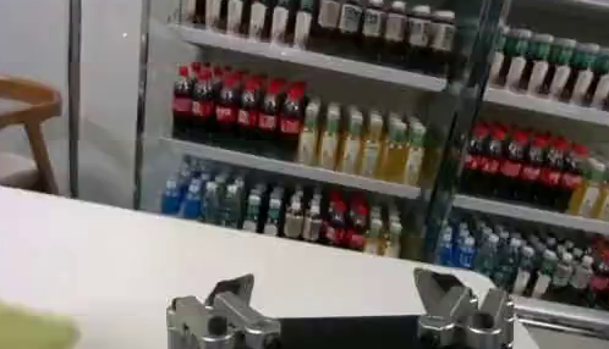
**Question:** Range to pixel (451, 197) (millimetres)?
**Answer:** about 1249 millimetres

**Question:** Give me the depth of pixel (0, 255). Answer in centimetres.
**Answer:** about 48.9 centimetres

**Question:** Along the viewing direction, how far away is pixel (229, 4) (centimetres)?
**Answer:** about 128.6 centimetres

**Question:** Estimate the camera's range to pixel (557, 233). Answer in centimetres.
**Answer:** about 155.0 centimetres

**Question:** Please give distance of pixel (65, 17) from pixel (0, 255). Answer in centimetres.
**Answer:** about 176.7 centimetres

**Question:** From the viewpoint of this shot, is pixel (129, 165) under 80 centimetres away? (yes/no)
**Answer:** no

